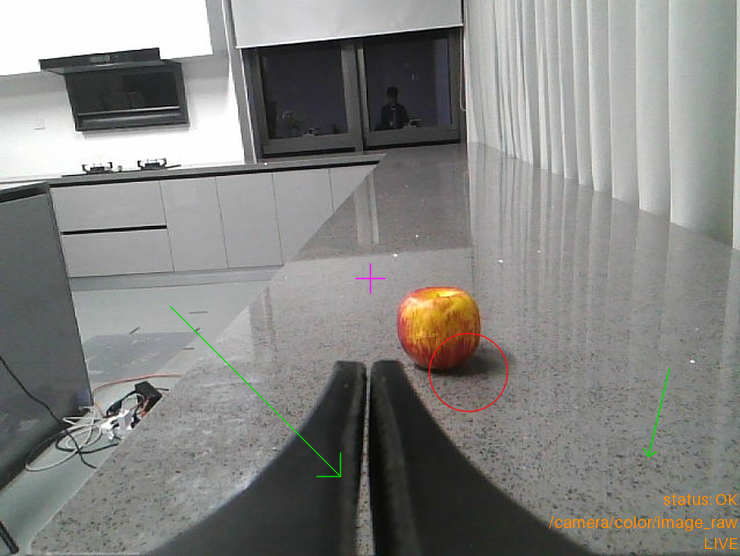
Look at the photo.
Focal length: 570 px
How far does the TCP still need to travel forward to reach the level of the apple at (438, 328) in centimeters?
approximately 31.3 centimeters
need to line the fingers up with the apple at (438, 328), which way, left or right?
right
